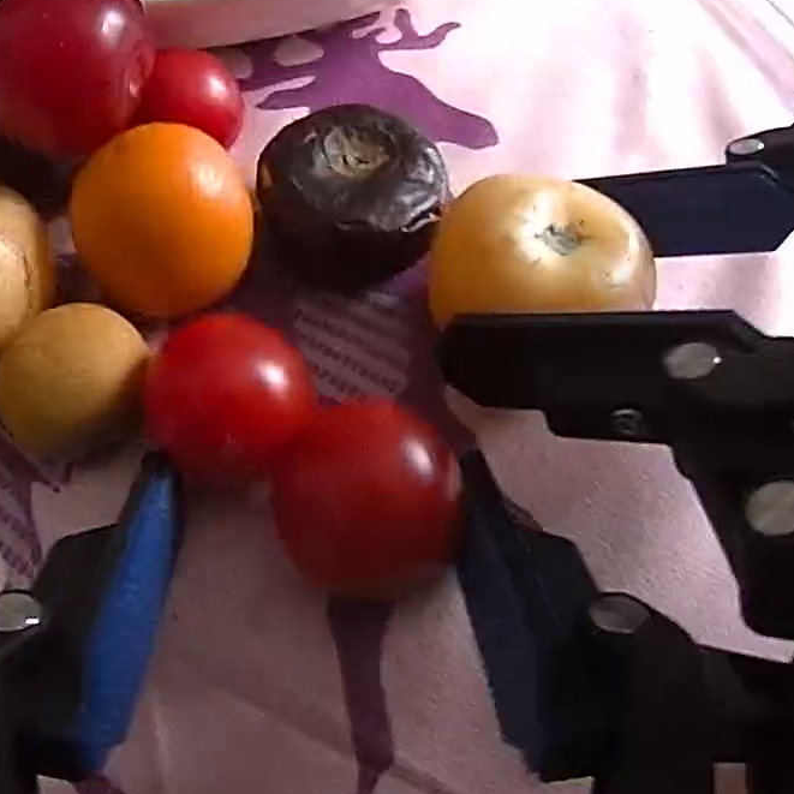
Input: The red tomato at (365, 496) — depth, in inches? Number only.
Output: 4.0
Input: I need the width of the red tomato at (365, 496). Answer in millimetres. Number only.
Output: 28
